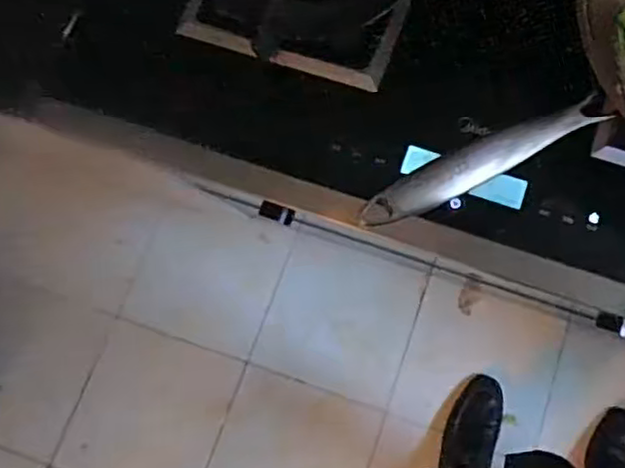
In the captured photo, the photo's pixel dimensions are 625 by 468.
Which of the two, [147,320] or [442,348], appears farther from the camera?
[147,320]

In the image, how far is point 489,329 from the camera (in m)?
1.35

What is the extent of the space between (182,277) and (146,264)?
87 mm

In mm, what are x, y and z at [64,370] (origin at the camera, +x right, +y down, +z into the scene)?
(-485, 263, 1532)

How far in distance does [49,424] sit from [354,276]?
65.5 centimetres

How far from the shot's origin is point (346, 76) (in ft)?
2.19

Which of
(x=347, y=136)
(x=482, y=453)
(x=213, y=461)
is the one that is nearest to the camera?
(x=347, y=136)

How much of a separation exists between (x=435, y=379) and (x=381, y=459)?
18.0 centimetres

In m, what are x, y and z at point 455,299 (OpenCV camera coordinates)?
(0.296, 0.133, 1.374)

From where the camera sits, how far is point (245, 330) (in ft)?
4.80

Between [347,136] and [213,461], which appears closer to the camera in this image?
[347,136]

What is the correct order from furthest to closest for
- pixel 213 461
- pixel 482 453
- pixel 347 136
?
pixel 213 461 > pixel 482 453 > pixel 347 136

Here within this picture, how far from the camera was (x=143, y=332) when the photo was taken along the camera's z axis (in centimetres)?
152.9

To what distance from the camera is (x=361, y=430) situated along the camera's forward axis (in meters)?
1.45

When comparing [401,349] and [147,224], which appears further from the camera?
[147,224]

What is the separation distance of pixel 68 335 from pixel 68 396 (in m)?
0.12

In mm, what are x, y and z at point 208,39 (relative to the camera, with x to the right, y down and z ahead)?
(-102, -196, 673)

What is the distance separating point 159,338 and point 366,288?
438mm

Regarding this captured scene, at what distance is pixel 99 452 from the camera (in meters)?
1.48

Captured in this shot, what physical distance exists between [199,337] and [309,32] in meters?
0.94

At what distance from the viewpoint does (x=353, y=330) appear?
1.43m

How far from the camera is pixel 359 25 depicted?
0.67m

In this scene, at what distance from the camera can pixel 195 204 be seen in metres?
1.51
